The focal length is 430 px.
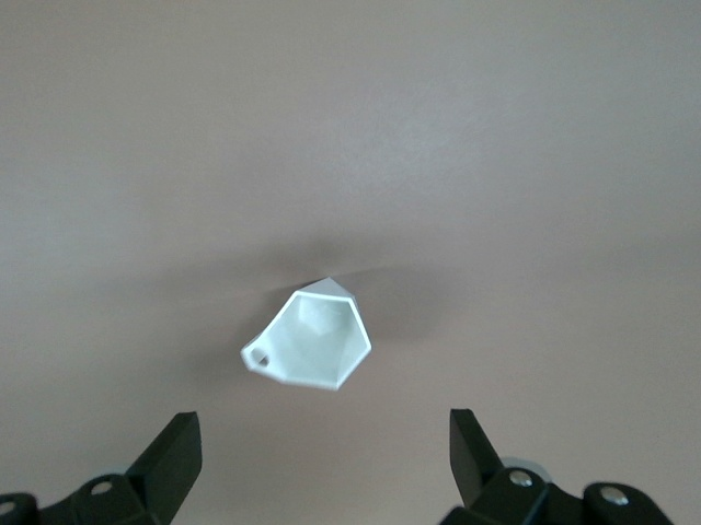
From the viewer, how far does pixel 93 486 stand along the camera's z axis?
10.3 centimetres

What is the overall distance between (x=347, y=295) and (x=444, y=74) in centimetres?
22.0

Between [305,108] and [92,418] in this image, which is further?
[92,418]

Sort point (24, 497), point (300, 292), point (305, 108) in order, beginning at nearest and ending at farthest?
point (24, 497)
point (300, 292)
point (305, 108)

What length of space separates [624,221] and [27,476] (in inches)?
27.06

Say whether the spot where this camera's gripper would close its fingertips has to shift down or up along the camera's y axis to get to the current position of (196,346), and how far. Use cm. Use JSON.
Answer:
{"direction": "down", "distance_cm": 2.5}

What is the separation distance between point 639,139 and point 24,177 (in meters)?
0.587

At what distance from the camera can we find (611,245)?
1.353ft

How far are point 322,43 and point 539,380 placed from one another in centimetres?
39.5

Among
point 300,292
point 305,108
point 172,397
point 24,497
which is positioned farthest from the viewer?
point 172,397

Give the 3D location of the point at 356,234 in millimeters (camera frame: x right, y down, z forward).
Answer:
(3, -29, 414)

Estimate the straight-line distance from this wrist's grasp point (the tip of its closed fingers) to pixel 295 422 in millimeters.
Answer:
314

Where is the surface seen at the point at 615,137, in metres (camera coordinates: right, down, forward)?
(0.245, -0.119, 0.393)

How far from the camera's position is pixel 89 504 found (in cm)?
9.7

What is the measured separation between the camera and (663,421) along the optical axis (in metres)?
0.447

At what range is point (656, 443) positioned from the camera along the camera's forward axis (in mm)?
451

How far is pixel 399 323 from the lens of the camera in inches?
16.95

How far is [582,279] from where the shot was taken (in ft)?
1.375

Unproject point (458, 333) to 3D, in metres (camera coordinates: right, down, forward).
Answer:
(0.107, 0.070, 0.432)

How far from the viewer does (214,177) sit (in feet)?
1.330

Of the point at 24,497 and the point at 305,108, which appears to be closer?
the point at 24,497

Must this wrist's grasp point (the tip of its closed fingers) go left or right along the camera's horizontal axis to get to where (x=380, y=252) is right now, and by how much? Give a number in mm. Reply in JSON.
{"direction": "right", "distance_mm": 38}

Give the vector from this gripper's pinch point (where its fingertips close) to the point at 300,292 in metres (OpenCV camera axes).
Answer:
(-0.034, -0.035, 0.200)

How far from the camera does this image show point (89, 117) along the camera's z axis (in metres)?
0.396

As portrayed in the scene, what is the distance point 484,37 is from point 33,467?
64.5 cm

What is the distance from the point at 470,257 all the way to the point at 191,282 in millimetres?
279

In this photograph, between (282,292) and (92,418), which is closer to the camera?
(282,292)
